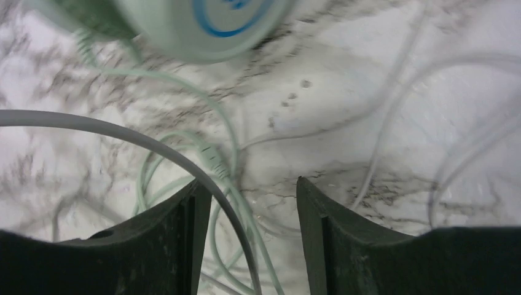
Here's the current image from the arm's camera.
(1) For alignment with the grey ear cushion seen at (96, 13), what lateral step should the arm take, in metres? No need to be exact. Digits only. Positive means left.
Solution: +0.09
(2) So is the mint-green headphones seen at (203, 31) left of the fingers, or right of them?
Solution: left
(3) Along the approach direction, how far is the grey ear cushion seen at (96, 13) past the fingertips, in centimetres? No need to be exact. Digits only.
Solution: 8
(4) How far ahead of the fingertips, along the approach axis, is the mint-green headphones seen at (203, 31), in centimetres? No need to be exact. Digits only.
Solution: 5
